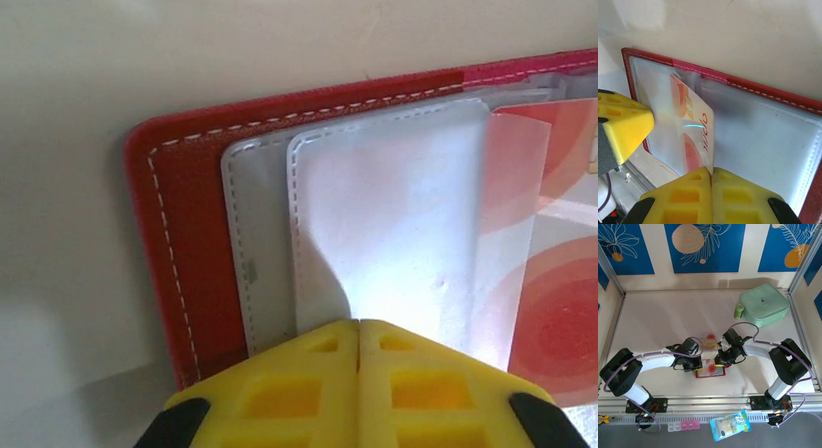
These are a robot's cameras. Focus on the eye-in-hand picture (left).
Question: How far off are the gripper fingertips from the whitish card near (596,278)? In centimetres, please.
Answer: 6.0 cm

